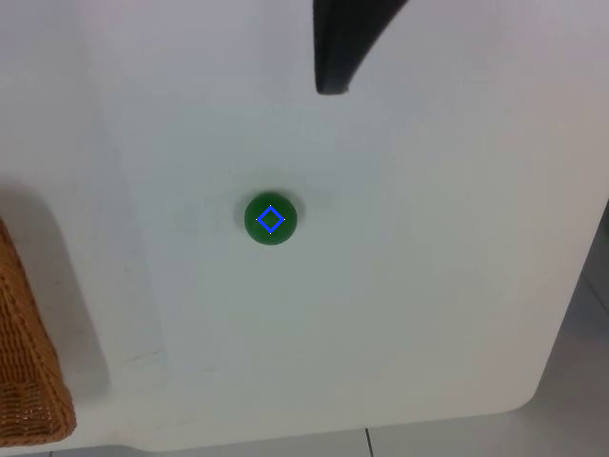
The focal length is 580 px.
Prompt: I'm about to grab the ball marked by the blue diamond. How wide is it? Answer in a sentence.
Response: The estimated width of the ball marked by the blue diamond is 44mm.

